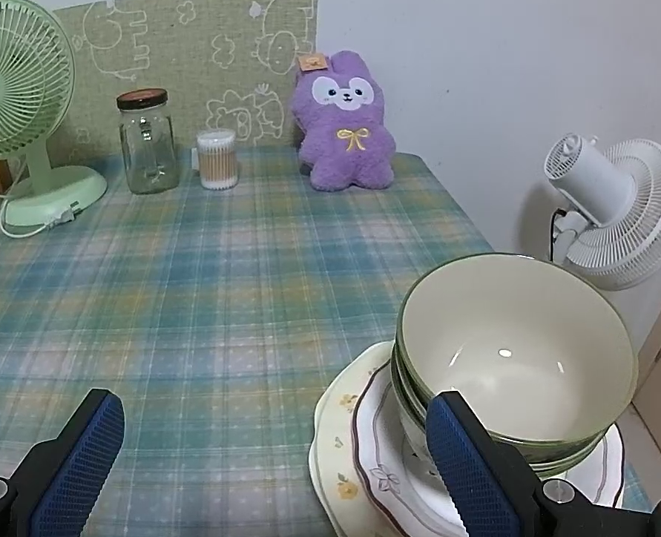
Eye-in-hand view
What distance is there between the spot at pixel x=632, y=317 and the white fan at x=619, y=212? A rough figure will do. 66 cm.
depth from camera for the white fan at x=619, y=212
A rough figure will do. 66 cm.
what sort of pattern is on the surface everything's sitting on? it's a plaid pattern, mostly in blues and greens with some yellow.
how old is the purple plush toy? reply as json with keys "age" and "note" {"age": null, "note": "can't tell its age from a photo"}
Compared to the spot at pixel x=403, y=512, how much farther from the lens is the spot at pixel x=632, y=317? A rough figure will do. 92 cm.
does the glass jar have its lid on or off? the glass jar has its lid on.
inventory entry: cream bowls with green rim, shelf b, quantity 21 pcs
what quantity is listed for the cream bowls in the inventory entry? 21 pcs
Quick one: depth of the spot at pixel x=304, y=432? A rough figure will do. 30 cm.
